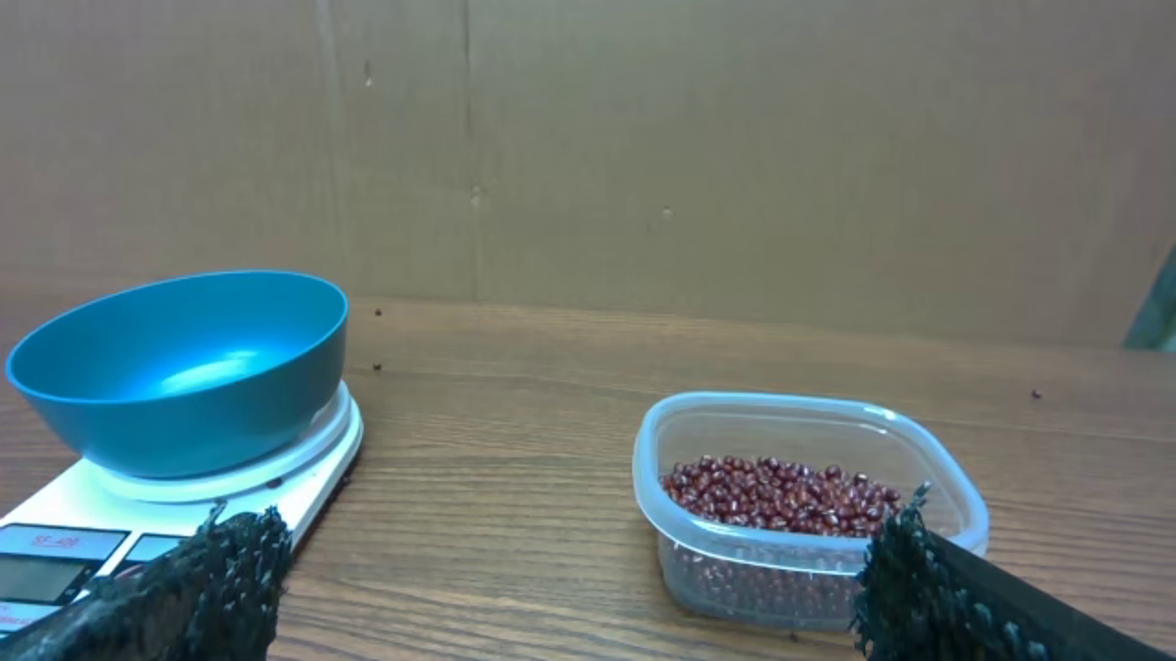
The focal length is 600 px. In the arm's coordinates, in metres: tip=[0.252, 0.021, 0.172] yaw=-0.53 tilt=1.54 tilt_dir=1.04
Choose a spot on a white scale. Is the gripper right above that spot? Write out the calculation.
White scale: at (74, 540)
Going straight down, the gripper lands: below the image
Error right in the image: about -0.253 m
Error up in the image: about 0.151 m
Image right, in the arm's axes = (cos(yaw), sin(yaw)) = (cos(-0.53), sin(-0.53)) = (0.863, -0.506)
Image up, in the arm's axes = (-sin(yaw), cos(yaw)) = (0.506, 0.863)
Move = error right * image right + error up * image up = -0.253 * (0.863, -0.506) + 0.151 * (0.506, 0.863) = (-0.142, 0.258) m
Target = tip + move = (0.252, 0.021) + (-0.142, 0.258) = (0.110, 0.279) m
Length of the move = sqrt((-0.142)^2 + 0.258^2) = 0.294 m
Lined up (within 0.02 m)? 0.294 >= 0.02, so no
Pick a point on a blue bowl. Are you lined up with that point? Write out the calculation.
Blue bowl: at (186, 369)
Going straight down, the gripper lands: below the image
Error right in the image: about -0.265 m
Error up in the image: about 0.277 m
Image right, in the arm's axes = (cos(yaw), sin(yaw)) = (cos(-0.53), sin(-0.53)) = (0.863, -0.506)
Image up, in the arm's axes = (-sin(yaw), cos(yaw)) = (0.506, 0.863)
Move = error right * image right + error up * image up = -0.265 * (0.863, -0.506) + 0.277 * (0.506, 0.863) = (-0.089, 0.373) m
Target = tip + move = (0.252, 0.021) + (-0.089, 0.373) = (0.163, 0.394) m
Length of the move = sqrt((-0.089)^2 + 0.373^2) = 0.383 m
Lined up (within 0.02 m)? 0.383 >= 0.02, so no
